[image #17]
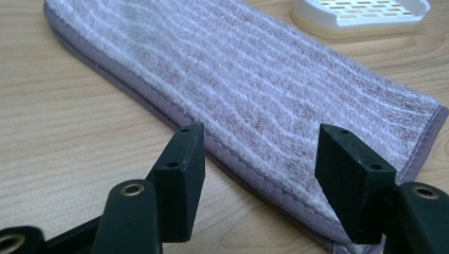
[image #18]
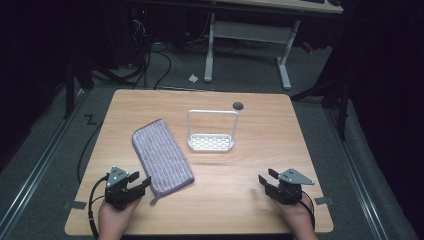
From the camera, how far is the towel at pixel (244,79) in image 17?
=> 193 millimetres.
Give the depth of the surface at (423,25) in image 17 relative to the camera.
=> 314 millimetres.
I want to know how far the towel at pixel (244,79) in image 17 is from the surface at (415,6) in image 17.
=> 253 millimetres.
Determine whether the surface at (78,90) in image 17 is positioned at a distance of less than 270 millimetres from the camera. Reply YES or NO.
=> YES.
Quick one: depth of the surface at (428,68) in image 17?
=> 252 millimetres.
